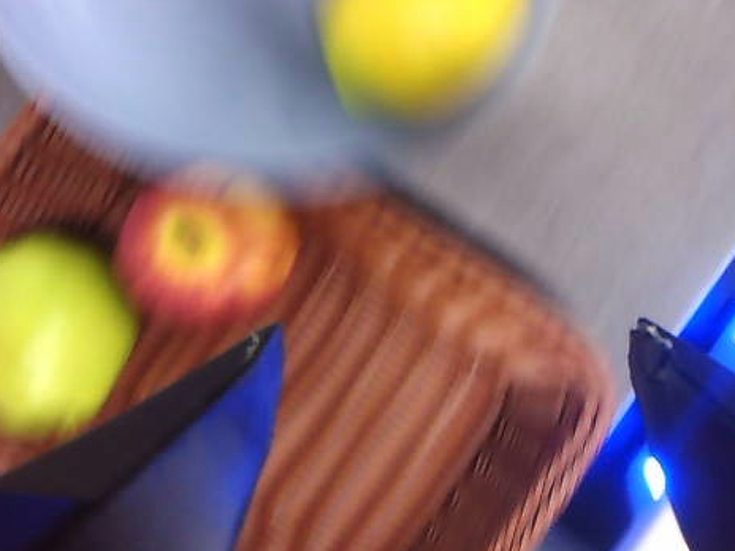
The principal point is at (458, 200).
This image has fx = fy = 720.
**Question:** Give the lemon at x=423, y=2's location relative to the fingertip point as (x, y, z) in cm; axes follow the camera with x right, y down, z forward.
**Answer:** (-1.1, -9.2, 10.2)

